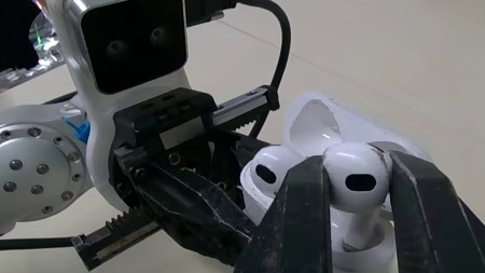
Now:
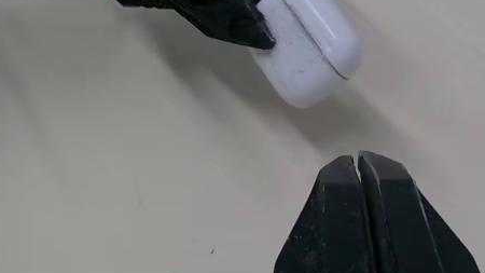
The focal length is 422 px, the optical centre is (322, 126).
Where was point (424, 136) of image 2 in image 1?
out of view
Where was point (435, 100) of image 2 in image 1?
out of view
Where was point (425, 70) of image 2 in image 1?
out of view
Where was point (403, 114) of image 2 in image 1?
out of view
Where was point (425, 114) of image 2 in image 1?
out of view
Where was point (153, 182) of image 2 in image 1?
out of view
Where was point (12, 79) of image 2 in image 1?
out of view
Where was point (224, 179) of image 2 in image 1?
out of view
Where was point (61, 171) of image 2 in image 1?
out of view
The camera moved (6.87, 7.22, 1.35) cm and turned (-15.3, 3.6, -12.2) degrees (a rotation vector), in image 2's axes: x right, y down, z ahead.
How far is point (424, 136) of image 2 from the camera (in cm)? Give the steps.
Same point in image 1: out of view, so can't triangulate
Depth ≈ 24.3 cm
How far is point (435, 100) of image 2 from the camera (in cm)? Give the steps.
Same point in image 1: out of view, so can't triangulate
Depth ≈ 26.0 cm
